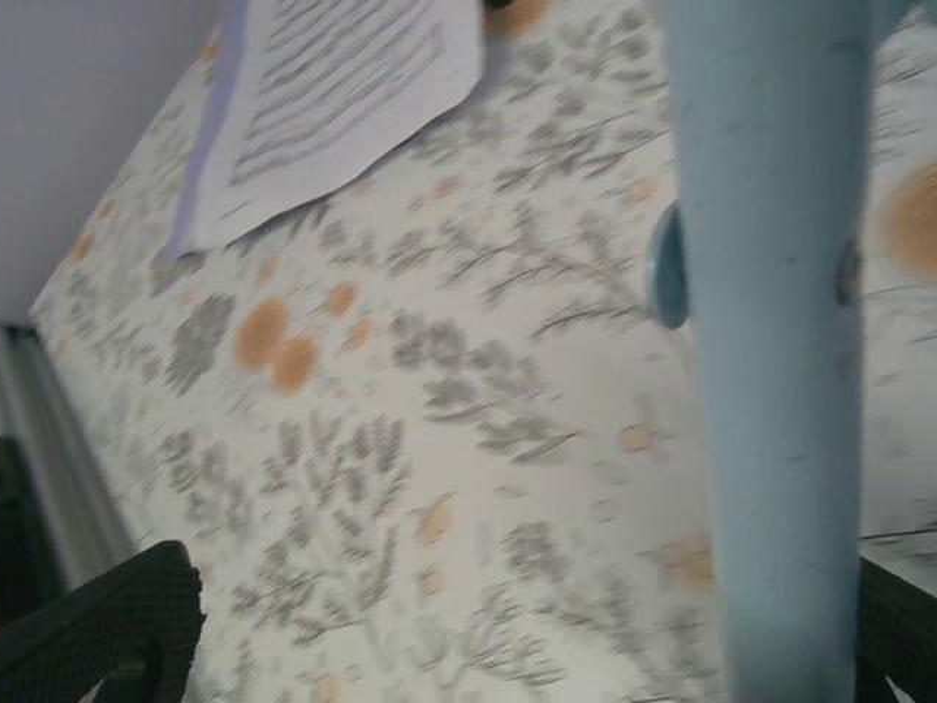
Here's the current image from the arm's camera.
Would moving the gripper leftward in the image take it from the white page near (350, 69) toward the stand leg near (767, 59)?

No

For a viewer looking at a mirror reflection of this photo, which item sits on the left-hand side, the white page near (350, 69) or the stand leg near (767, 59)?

The stand leg

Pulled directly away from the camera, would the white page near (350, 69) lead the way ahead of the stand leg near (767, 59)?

Yes

